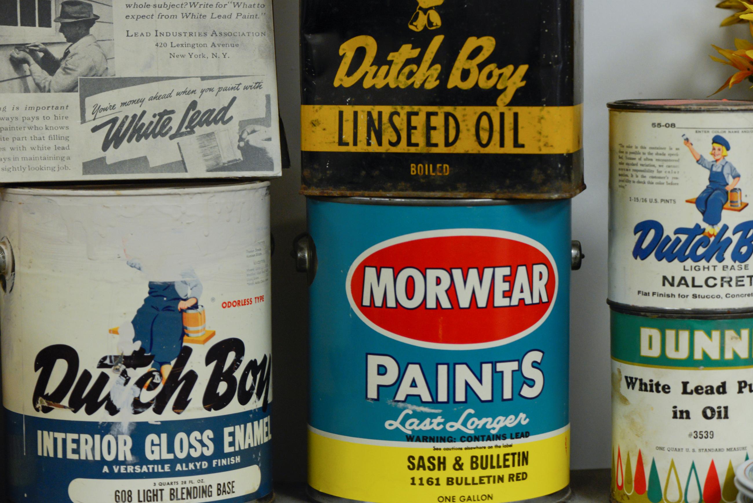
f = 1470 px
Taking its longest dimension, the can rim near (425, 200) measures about 15.9 centimetres.
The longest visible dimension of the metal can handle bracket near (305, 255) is 3.3 centimetres.
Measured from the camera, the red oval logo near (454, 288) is 90.2 centimetres away.
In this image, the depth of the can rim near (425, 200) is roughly 89.7 centimetres.
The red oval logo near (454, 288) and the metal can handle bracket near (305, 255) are 10.4 centimetres apart.
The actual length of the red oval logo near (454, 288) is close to 13.0 centimetres.
